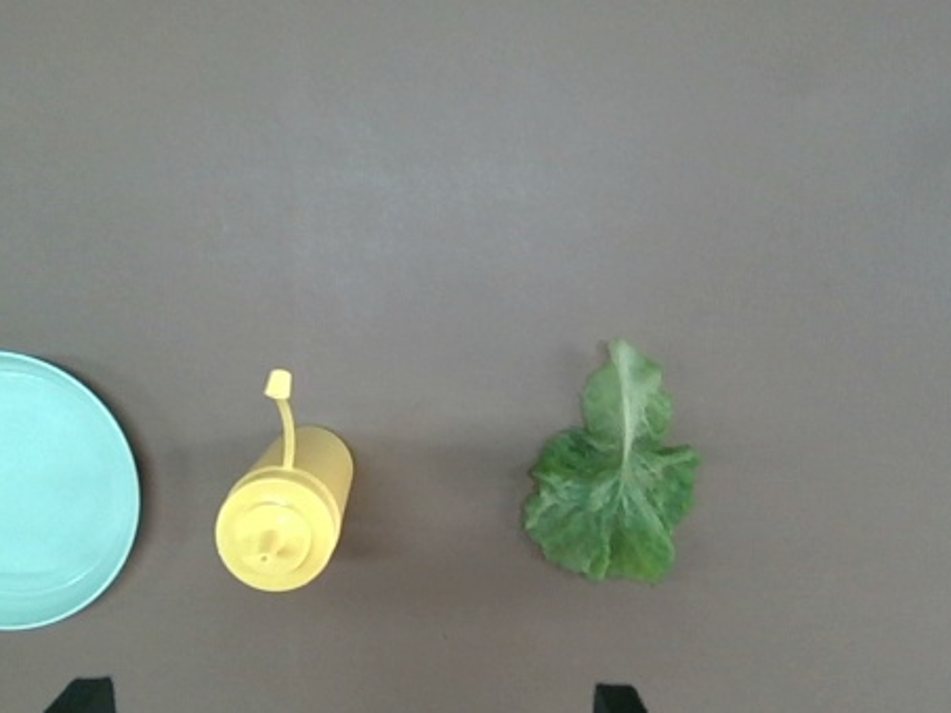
<question>After turning the printed photo 360 degrees, which side of the leaf is the yellow squeeze bottle @ x=278, y=525 on, right or left?</question>
<answer>Left.</answer>
<question>If a vertical crop line were drawn between the yellow squeeze bottle @ x=278, y=525 and the leaf, which side, left or right, should you keep to retain the yellow squeeze bottle @ x=278, y=525?</question>
<answer>Left.</answer>
